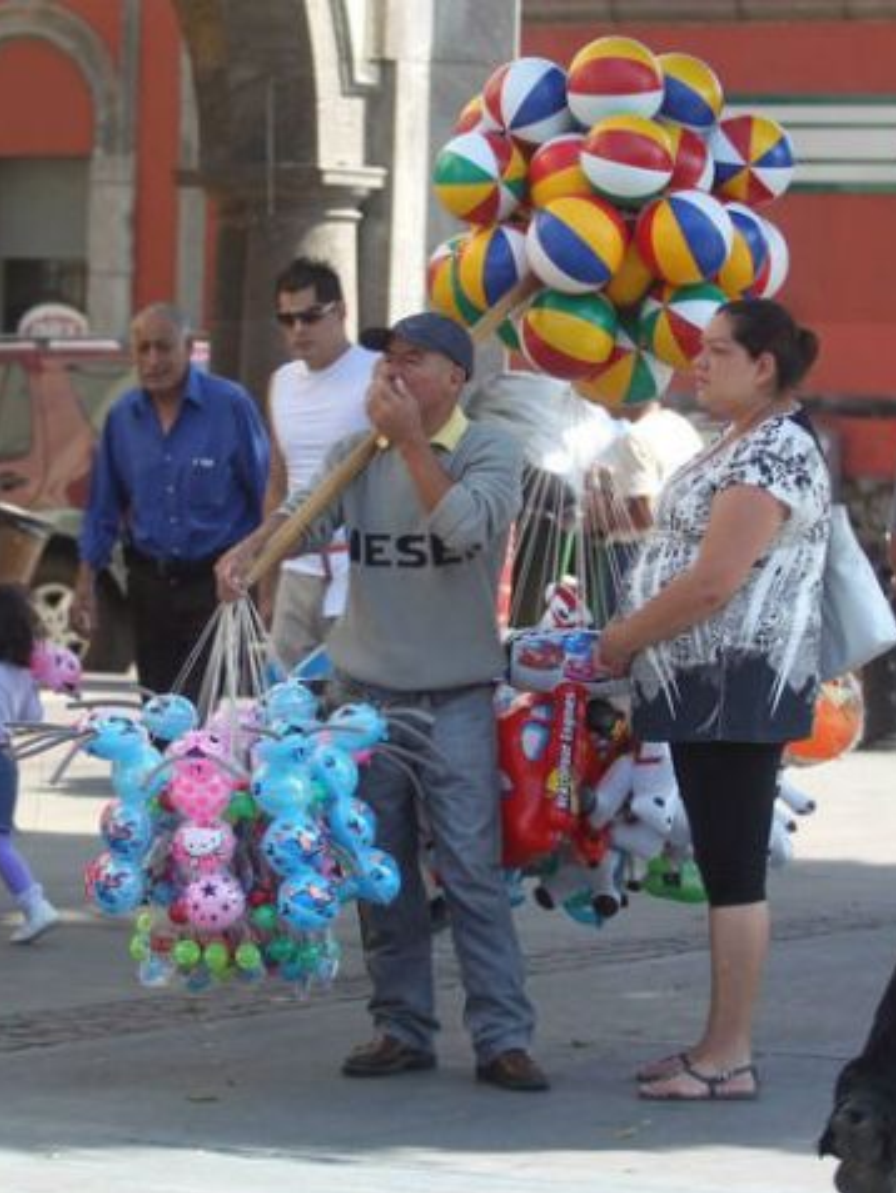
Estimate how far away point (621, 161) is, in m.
15.93
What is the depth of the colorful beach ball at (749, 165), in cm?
1667.2
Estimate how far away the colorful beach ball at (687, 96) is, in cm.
1660.5
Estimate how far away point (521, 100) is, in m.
16.67
